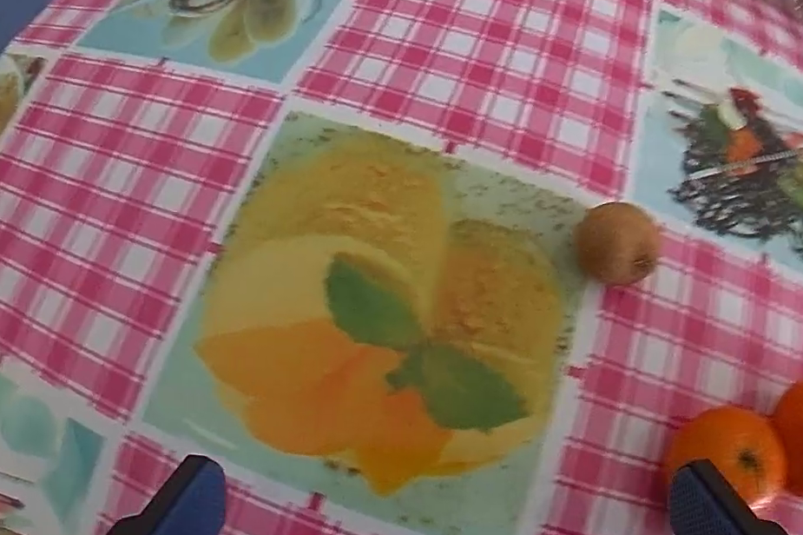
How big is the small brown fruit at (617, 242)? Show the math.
True size ≈ 2.4 cm
Edges: (617, 202), (617, 284)
Apparent size = 284 - 202 = 82 px
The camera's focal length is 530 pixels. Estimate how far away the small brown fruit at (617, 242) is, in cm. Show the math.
Distance from the camera = focal length · true size / apparent size = 530 · 2.4 / 82 = 15.5 cm
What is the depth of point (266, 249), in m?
0.157
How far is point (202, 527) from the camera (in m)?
0.092
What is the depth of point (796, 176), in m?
0.189
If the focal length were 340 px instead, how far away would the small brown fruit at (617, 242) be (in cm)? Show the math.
Distance from the camera = focal length · true size / apparent size = 340 · 2.4 / 82 = 10.0 cm
